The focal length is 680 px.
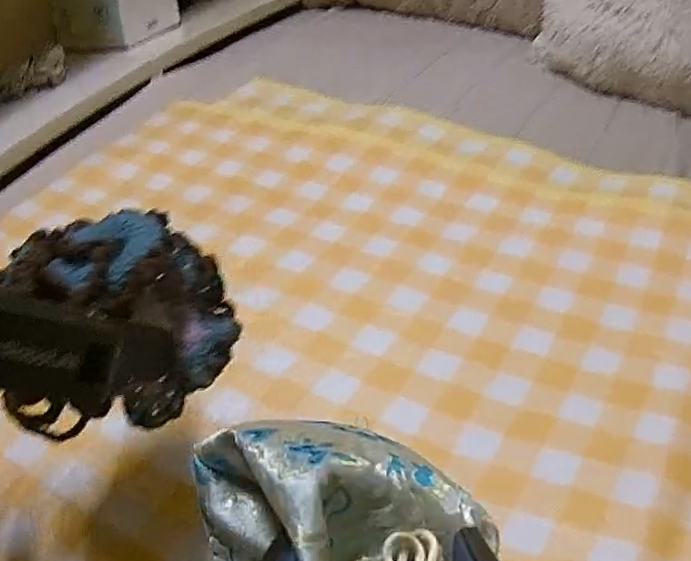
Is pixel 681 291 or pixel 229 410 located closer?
pixel 229 410

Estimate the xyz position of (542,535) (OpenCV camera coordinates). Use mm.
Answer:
(83, 107, 263)

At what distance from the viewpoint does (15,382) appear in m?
0.132

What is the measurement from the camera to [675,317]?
36.0 centimetres

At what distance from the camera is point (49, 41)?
2.719 feet

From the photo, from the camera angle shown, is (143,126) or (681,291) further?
(143,126)

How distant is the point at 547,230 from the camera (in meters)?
0.442

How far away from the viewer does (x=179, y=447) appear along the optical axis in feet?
1.027

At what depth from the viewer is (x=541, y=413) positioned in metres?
0.321

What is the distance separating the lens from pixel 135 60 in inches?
27.92

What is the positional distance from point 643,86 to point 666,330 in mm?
344

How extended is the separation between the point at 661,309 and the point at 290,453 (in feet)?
1.001

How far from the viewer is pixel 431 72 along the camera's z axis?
0.681m

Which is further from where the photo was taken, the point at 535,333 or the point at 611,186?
the point at 611,186

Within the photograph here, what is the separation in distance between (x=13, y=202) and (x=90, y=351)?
0.456 meters

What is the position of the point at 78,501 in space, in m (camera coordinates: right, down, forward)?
(-0.126, 0.099, 0.288)

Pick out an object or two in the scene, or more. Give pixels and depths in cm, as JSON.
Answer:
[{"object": "silky drawstring pouch", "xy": [344, 554], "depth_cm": 12.7}]

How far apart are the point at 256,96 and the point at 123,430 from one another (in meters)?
0.401
